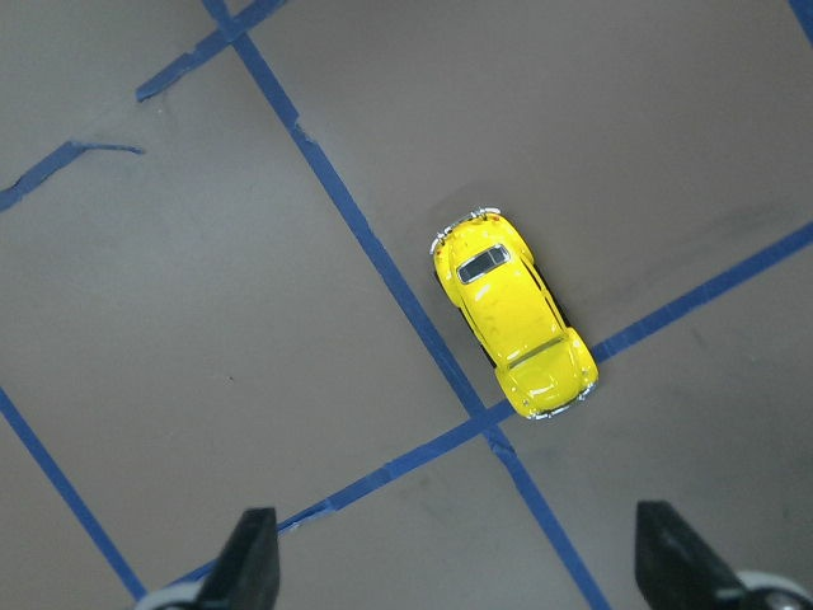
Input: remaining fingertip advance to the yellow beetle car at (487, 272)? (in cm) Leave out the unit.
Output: 12.7
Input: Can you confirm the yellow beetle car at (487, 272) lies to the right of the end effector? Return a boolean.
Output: True
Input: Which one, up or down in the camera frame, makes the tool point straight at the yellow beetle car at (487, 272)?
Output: up
